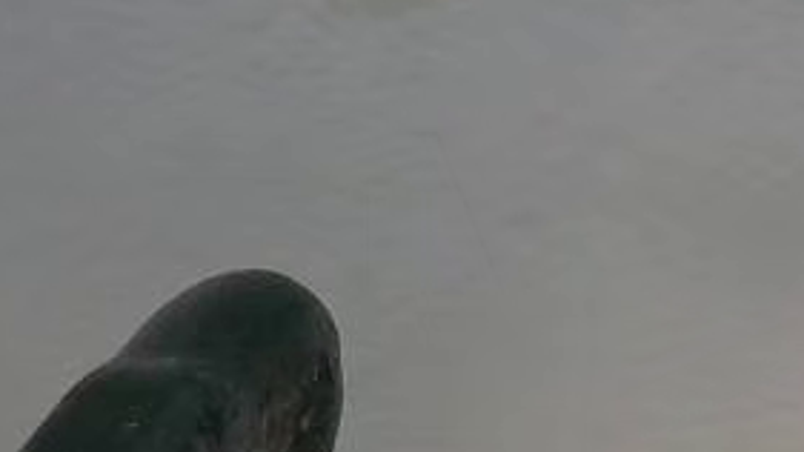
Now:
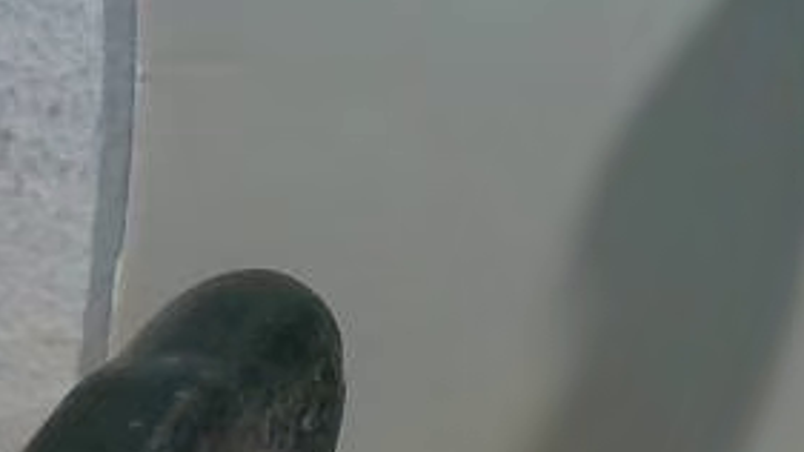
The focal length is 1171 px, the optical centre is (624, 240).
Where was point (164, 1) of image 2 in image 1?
out of view
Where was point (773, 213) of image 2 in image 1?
out of view
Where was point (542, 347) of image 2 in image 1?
out of view
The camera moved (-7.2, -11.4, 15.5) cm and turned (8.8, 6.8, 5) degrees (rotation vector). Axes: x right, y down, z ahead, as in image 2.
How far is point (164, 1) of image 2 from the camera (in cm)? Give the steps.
Same point in image 1: out of view, so can't triangulate
Depth by eye ≈ 16.0 cm
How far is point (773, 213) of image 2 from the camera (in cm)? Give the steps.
Same point in image 1: out of view, so can't triangulate
Depth by eye ≈ 21.3 cm
